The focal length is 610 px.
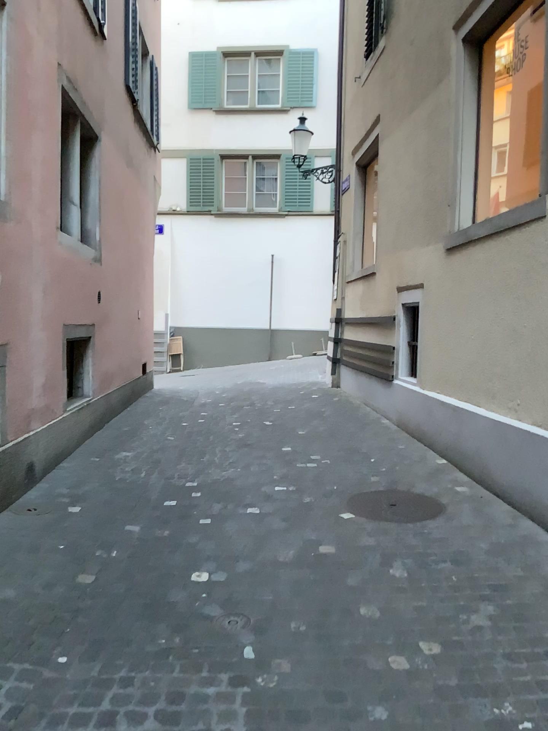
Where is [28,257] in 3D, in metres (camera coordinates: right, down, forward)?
(-1.72, -0.71, 4.28)

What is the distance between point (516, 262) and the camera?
4.44m

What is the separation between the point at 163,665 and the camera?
2.41 metres

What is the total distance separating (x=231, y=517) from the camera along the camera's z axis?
4105 millimetres

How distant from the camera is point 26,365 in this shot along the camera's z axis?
4293mm

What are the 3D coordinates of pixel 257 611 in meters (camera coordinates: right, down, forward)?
(-0.08, 1.19, 2.85)

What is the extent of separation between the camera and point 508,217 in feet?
14.8

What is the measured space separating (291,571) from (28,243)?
2.86m

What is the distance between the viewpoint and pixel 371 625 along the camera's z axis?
271cm

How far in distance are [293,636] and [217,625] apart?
356 mm

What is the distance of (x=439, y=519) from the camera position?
3963mm

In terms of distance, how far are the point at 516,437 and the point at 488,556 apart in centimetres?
121

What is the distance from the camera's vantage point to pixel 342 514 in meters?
4.12

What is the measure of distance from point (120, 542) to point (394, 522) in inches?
68.1

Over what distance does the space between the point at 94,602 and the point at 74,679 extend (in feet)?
1.99

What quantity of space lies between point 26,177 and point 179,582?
9.74 feet

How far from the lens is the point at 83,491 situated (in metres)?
4.53

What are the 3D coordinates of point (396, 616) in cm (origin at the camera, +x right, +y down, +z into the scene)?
(57, 119, 278)
